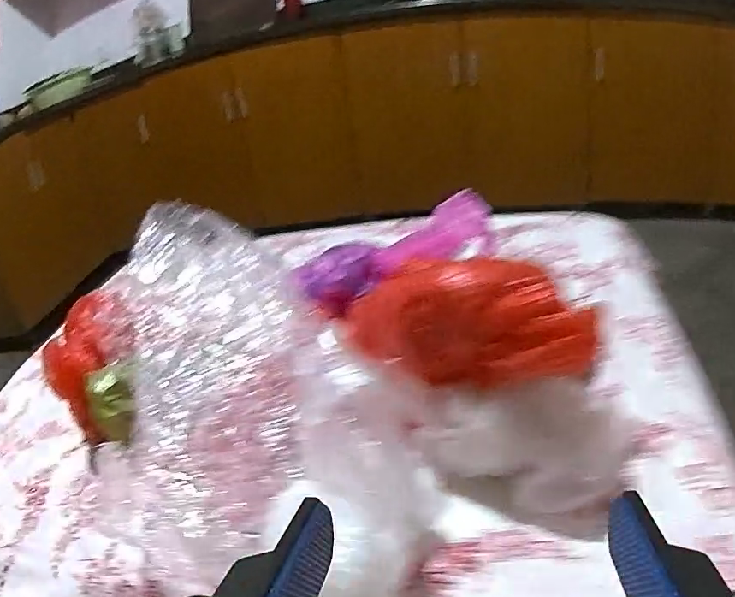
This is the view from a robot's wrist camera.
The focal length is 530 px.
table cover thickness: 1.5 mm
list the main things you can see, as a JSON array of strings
["clear bubble wrap", "red plastic bags", "white plastic bag", "purple and pink plastic", "green crumpled item", "table with red and white patterned cover", "wooden cabinets", "countertop", "gripper fingers"]

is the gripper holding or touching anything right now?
nothing held, fingers are open

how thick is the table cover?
1.5 mm

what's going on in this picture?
A gripper is facing a table with a red and white patterned cover, strewn with crumpled plastic bags and wrap, with wooden cabinets behind.

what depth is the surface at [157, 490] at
about 19.4 centimetres

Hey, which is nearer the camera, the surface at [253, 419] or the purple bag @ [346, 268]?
the surface at [253, 419]

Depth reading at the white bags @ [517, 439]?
about 19.0 centimetres

